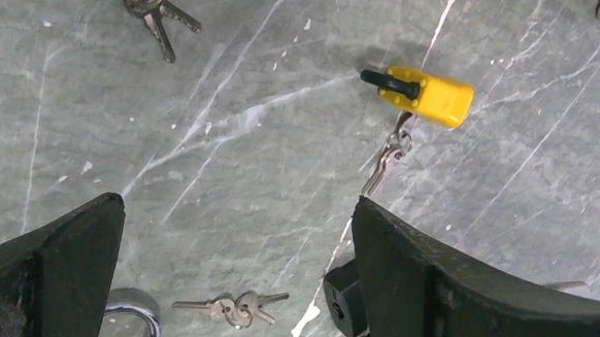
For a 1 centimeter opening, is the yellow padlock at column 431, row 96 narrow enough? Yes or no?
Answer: No
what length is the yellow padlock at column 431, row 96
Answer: 7 centimeters
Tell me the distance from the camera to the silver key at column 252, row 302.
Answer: 31 centimeters
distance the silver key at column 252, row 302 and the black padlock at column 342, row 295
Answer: 6 centimeters
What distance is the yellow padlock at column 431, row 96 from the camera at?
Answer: 26 centimeters
